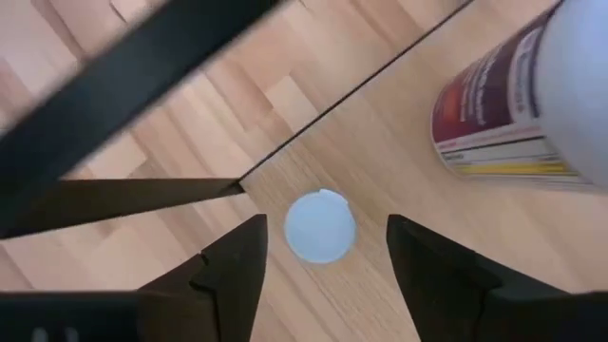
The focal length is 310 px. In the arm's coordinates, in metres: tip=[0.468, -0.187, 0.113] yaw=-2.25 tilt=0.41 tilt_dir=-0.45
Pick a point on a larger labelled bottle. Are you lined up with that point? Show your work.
Larger labelled bottle: pixel (503, 105)
Going straight down, the gripper lands at: (331, 206)
Offset right in the image ≈ 0.056 m
Offset up in the image ≈ 0.039 m
Image right, in the arm's axes = (cos(yaw), sin(yaw)) = (cos(-2.25), sin(-2.25)) = (-0.628, -0.778)
Image up, in the arm's axes = (-sin(yaw), cos(yaw)) = (0.778, -0.628)
Move = offset right · image right + offset up · image up = 0.056 · (-0.628, -0.778) + 0.039 · (0.778, -0.628) = (-0.005, -0.068) m
Target = tip + move = (0.468, -0.187) + (-0.005, -0.068) = (0.463, -0.255) m
Length of the move = √((-0.005)² + (-0.068)²) = 0.068 m
Lined up (within 0.02 m)? 0.068 ≥ 0.02, so no
